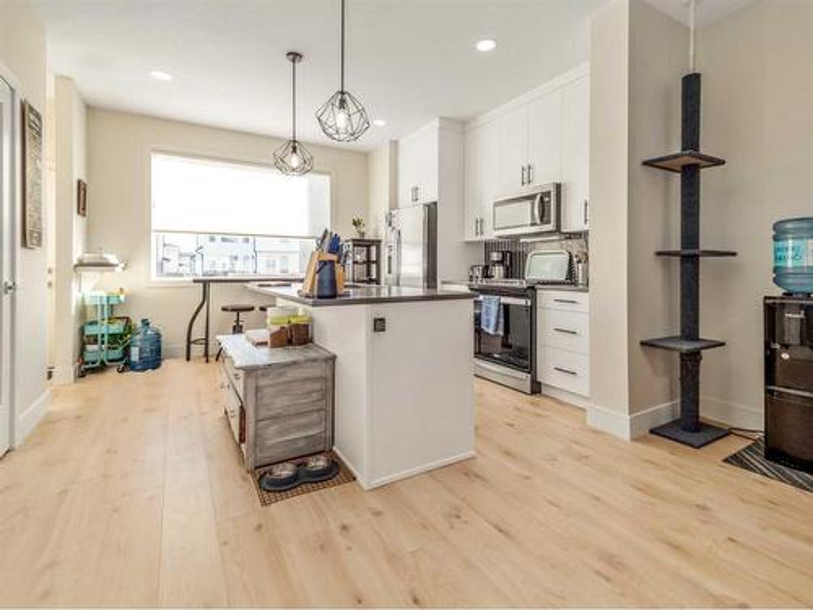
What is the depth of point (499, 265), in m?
4.613
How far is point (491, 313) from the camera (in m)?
3.842
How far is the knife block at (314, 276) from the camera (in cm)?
213.5
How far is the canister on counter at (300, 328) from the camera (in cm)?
264.1
